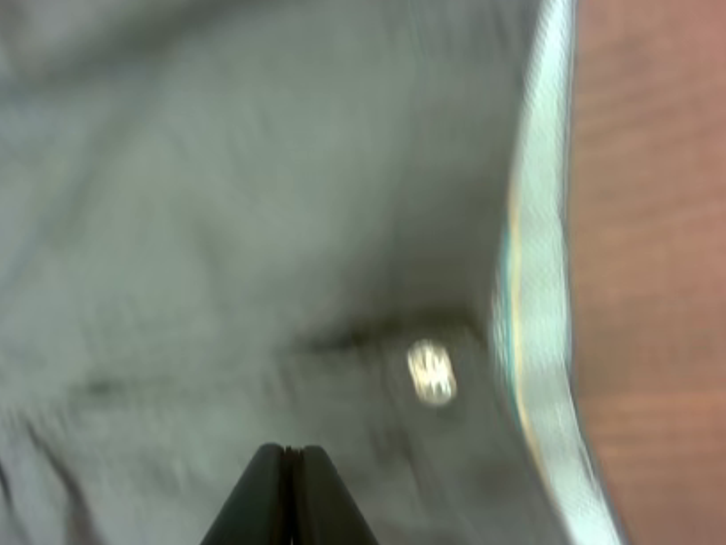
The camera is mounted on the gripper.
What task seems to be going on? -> Handling or folding a garment
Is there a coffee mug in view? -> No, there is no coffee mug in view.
Let me check the distance from pixel (476, 416) to the button at (432, 370). Measure in millimetres. A rough figure will do. -> 25 millimeters.
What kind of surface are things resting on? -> A reddish-brown, wood-like surface
